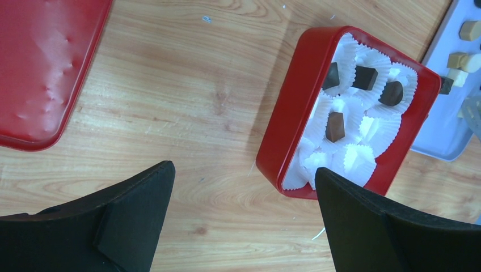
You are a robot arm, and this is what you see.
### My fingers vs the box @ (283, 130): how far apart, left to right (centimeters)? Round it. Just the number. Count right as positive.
+4

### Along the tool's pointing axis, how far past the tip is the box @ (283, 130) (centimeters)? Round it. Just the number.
9

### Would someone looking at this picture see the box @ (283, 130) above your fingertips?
yes

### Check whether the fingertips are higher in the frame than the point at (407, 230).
yes

